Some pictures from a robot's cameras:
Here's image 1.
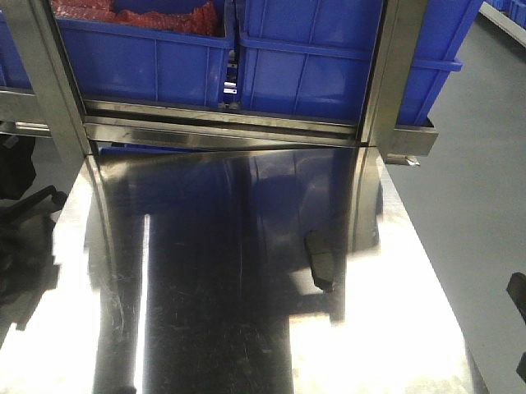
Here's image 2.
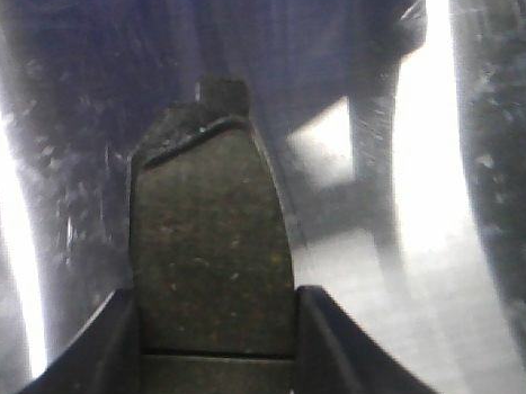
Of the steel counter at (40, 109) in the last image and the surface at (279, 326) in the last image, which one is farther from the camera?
The steel counter at (40, 109) in the last image is further away.
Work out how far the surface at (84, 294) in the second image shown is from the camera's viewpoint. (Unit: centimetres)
Depth: 30.1 centimeters.
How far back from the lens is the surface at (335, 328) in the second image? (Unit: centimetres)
The surface at (335, 328) in the second image sits about 9.9 centimeters away.
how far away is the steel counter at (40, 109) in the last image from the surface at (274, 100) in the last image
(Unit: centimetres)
Around 14.6 centimeters, point to point.
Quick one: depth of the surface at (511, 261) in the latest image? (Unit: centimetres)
It's about 35.2 centimeters away.
